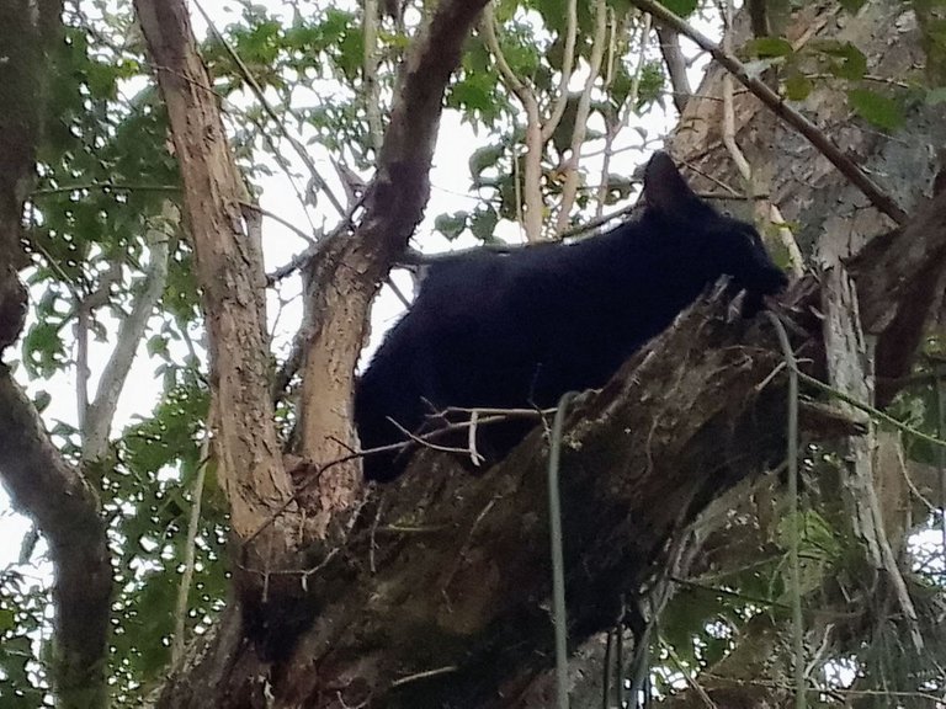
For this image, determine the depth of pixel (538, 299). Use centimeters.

187.1

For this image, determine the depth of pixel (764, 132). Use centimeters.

212.5

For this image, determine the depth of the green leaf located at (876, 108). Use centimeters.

152.1

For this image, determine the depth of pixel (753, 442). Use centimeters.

157.2

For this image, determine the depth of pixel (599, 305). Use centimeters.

188.6

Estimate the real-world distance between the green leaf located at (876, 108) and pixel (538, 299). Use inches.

18.4

